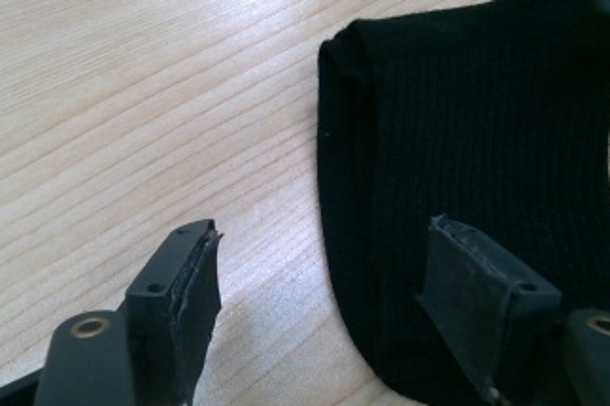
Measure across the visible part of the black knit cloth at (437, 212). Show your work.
Real span ≈ 8.4 cm
Edge pixels: (325, 243), (607, 166)
Span in pixels = √((607 - 325)² + (243 - 166)²) = 292 px
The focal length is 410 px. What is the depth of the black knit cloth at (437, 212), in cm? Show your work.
Depth = focal length · real span / span in pixels = 410 · 8.4 / 292 = 11.8 cm
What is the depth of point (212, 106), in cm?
16.4
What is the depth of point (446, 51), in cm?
13.2
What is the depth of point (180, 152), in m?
0.155
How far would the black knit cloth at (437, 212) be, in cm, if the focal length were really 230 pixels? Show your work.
Depth = focal length · real span / span in pixels = 230 · 8.4 / 292 = 6.6 cm
